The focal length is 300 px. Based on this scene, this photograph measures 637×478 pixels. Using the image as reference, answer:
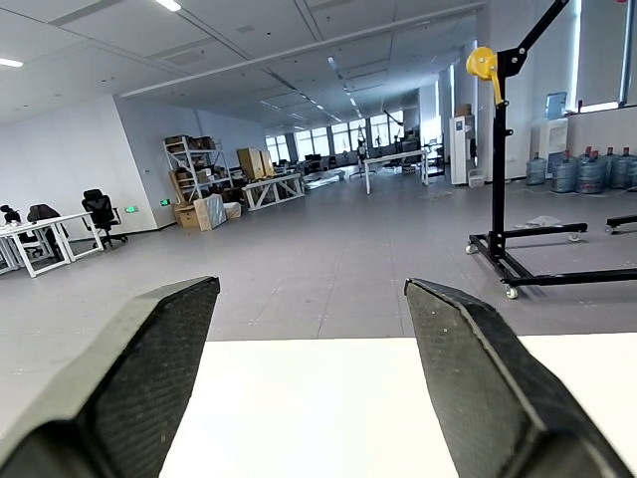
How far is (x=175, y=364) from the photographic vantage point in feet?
0.241

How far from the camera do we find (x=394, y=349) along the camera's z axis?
414 millimetres

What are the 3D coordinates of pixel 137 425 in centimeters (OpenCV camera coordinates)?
(-3.7, 3.4, 6.2)

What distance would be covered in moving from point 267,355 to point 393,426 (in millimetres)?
213

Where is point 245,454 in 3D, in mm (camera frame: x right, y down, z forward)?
(-73, 194, 304)

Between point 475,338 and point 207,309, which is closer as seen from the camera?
point 475,338

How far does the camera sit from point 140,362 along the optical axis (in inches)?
2.44

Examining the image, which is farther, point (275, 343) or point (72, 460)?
point (275, 343)

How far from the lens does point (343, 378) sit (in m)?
0.379

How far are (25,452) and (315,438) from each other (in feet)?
1.005

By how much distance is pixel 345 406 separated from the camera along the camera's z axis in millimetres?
337

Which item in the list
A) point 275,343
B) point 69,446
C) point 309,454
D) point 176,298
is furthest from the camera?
point 275,343

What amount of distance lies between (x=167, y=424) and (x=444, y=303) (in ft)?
0.237

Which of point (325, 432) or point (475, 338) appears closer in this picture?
point (475, 338)

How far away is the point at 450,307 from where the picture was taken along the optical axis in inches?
2.82

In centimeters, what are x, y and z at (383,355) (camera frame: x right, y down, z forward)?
(8.8, 12.7, 40.7)

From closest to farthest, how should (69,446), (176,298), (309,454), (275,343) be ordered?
1. (69,446)
2. (176,298)
3. (309,454)
4. (275,343)

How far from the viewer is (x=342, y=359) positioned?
1.353 ft

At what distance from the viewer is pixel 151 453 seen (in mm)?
66

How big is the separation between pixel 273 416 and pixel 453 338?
1.065 feet

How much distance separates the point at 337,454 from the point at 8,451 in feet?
0.973

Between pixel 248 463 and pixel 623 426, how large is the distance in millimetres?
343

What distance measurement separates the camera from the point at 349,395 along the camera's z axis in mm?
352
